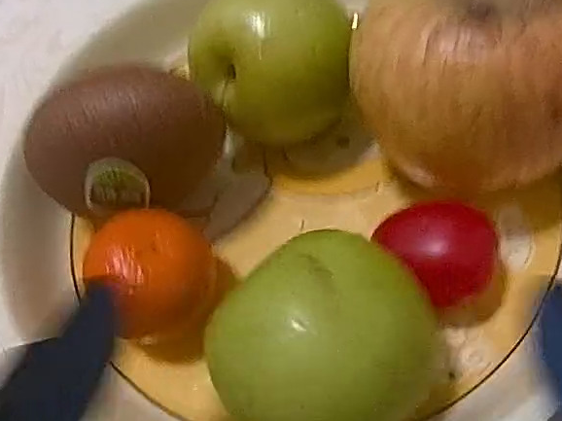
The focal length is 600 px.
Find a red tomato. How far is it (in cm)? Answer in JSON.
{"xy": [438, 250], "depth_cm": 14.6}
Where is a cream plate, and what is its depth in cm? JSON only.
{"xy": [50, 245], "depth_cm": 17.6}
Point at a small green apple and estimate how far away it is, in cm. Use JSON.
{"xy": [273, 60], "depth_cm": 16.9}
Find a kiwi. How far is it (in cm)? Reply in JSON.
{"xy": [122, 138], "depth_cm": 15.4}
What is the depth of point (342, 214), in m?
0.184
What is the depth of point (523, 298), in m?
0.157
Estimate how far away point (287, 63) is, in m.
0.168
